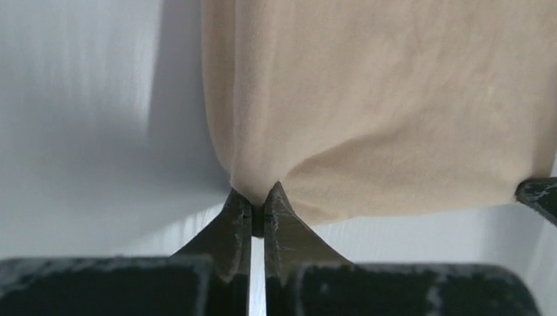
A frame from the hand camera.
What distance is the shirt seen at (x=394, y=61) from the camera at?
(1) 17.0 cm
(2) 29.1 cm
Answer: 1
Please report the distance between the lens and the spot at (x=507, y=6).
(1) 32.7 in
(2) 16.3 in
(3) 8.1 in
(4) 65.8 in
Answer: 3
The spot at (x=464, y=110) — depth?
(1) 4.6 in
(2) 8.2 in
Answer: 2
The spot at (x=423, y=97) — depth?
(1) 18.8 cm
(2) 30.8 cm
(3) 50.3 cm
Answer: 1
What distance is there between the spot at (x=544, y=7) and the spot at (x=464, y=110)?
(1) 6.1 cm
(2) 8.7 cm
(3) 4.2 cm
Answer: 2
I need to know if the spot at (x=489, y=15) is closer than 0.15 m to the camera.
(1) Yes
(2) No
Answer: 2
